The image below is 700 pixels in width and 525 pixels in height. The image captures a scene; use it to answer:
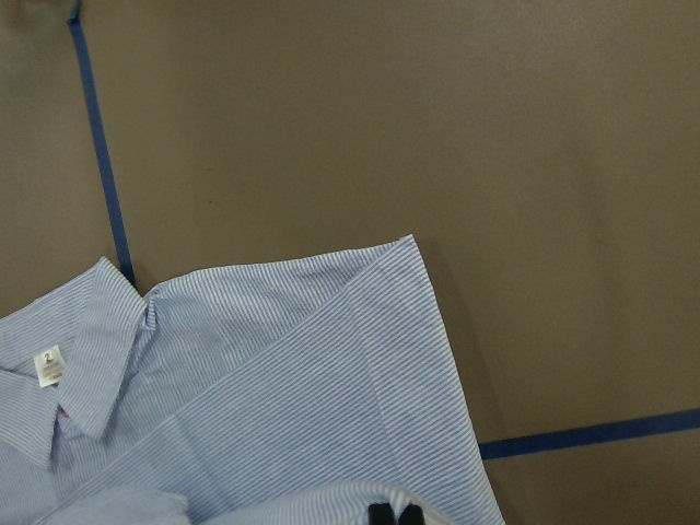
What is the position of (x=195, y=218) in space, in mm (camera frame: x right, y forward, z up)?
(-104, 336, 28)

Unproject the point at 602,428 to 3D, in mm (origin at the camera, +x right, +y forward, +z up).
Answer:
(135, 273, -90)

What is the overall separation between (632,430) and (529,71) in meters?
0.204

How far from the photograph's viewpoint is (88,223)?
35.9 centimetres

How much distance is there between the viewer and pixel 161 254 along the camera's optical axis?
0.342 m

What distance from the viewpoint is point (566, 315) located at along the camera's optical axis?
0.278m

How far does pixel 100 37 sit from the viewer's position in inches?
14.12

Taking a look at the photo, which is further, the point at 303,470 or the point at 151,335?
the point at 151,335

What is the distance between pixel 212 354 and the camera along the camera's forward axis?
33.3 centimetres

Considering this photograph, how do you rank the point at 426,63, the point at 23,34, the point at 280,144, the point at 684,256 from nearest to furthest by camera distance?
the point at 684,256 → the point at 426,63 → the point at 280,144 → the point at 23,34

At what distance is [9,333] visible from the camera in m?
0.373

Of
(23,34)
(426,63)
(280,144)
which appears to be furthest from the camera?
(23,34)

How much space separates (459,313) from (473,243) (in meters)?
0.041

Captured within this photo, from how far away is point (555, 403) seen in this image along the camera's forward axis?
27.9 centimetres

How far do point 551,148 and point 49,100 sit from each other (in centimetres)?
34.8

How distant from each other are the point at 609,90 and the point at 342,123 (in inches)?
5.91

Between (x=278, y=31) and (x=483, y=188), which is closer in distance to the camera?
(x=483, y=188)

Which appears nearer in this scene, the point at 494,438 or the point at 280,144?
the point at 494,438

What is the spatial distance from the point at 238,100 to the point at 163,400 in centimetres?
20.7

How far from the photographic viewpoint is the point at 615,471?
27.1cm

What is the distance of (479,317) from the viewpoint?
11.41 inches

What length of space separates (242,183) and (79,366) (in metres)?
0.176

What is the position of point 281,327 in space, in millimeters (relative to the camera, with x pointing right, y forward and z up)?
(-44, 317, -42)
